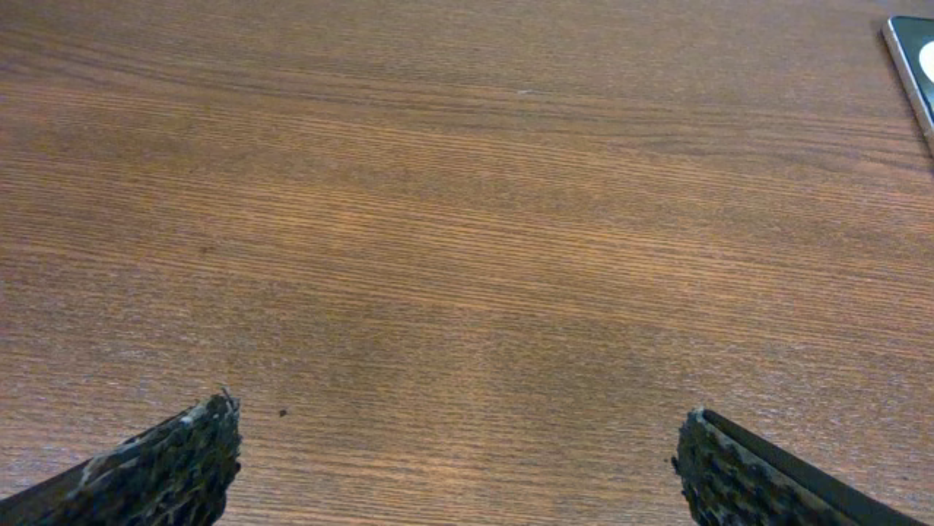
**Question:** how far is the hand from the phone at the finger tips
(in inches) Format: JSON
**Answer:** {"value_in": 15.3}

